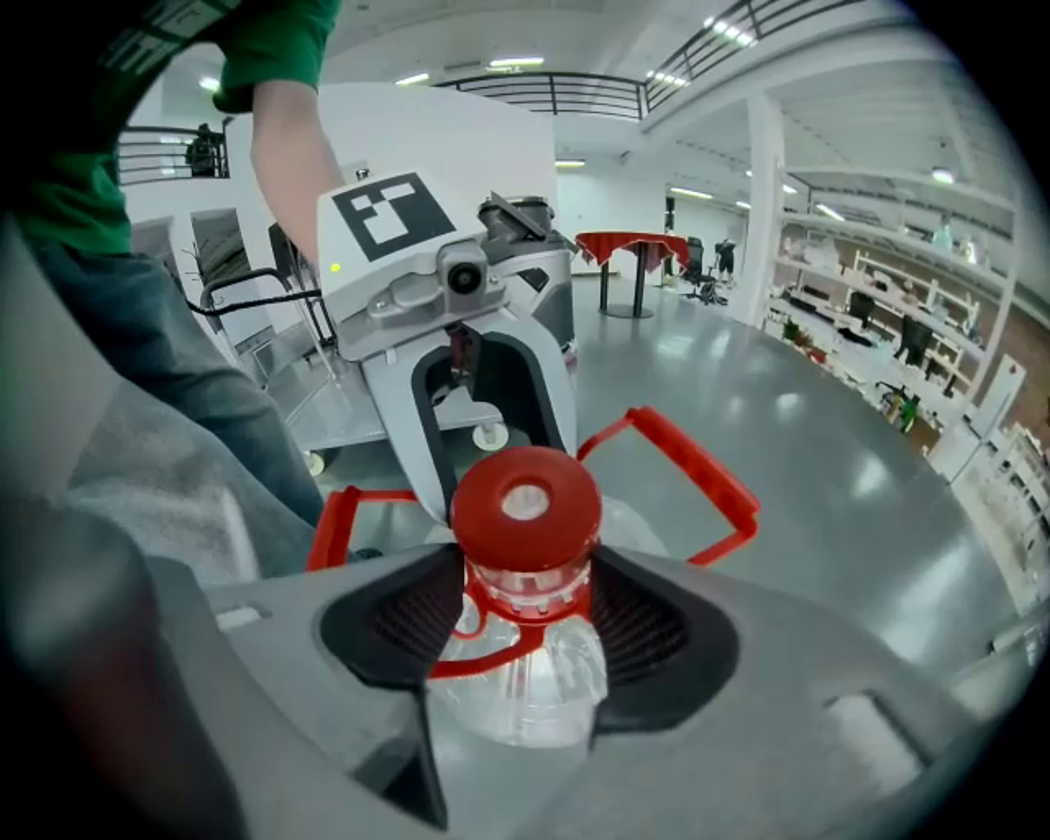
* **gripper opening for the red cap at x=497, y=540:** 6.1 cm
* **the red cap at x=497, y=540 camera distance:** 8.8 cm
